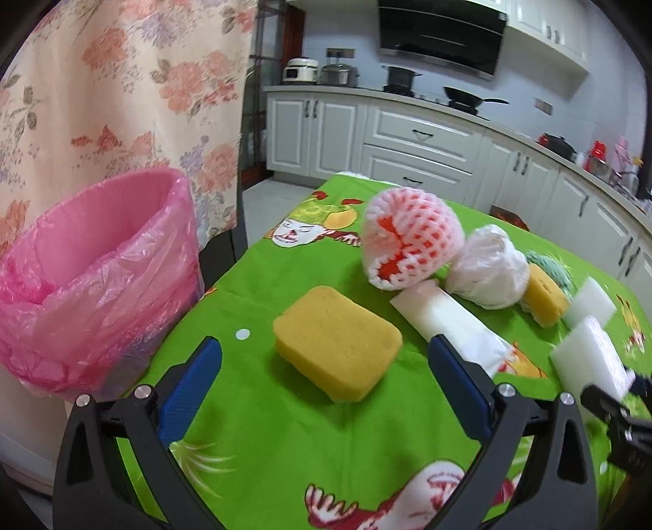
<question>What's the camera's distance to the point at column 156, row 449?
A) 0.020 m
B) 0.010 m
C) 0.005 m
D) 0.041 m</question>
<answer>D</answer>
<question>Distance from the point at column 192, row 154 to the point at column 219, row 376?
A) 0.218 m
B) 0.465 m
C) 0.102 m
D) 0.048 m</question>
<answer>B</answer>
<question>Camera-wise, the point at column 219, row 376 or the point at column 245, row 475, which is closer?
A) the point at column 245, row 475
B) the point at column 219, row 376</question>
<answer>A</answer>
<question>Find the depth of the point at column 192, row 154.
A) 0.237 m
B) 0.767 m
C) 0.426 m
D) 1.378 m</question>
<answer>C</answer>
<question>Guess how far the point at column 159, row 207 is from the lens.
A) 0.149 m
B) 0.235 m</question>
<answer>B</answer>
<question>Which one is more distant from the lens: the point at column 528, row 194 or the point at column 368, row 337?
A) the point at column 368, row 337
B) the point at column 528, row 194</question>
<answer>B</answer>
